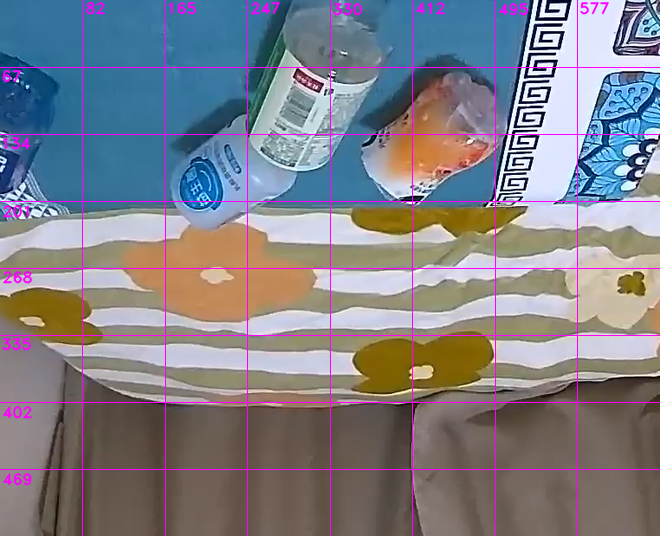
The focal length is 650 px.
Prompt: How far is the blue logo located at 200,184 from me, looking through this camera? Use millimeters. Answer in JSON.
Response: {"estimate_mm": 417}

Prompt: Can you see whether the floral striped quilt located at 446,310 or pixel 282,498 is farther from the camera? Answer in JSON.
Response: {"estimate": "pixel 282,498"}

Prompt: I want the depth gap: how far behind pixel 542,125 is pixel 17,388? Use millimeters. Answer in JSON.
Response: {"estimate_mm": 875}

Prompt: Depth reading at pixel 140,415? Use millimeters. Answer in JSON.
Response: {"estimate_mm": 1562}

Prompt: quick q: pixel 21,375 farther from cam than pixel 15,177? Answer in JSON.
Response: {"estimate": true}

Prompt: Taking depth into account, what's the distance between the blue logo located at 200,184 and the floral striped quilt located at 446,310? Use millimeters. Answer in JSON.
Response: {"estimate_mm": 687}

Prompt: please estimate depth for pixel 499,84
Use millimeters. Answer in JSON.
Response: {"estimate_mm": 400}

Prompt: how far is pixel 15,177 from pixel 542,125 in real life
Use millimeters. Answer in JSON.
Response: {"estimate_mm": 377}

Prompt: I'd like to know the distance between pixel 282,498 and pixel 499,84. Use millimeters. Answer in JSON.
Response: {"estimate_mm": 1245}

